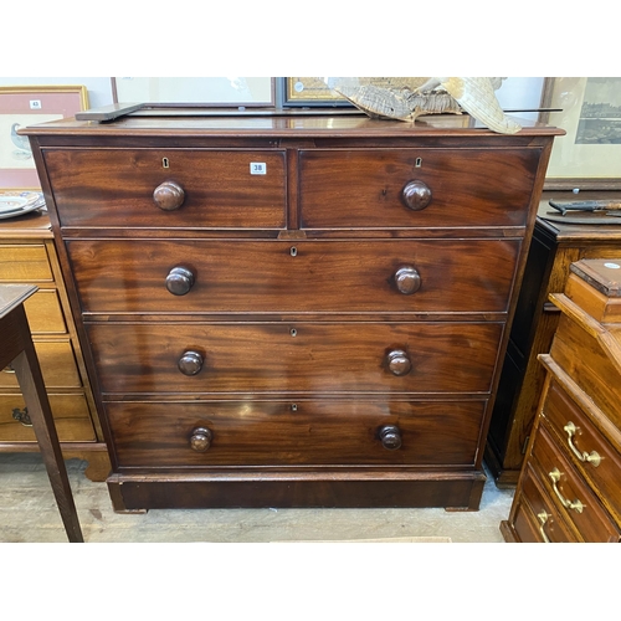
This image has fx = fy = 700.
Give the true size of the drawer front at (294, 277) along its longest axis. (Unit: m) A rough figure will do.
About 0.92 m.
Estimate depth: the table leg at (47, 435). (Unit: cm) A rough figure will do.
About 149 cm.
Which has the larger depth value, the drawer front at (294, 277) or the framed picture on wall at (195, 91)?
The framed picture on wall.
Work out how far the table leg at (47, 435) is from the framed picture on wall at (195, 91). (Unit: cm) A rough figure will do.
About 90 cm.
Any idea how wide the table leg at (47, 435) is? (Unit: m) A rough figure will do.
About 0.04 m.
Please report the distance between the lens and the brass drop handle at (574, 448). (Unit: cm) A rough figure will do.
About 132 cm.
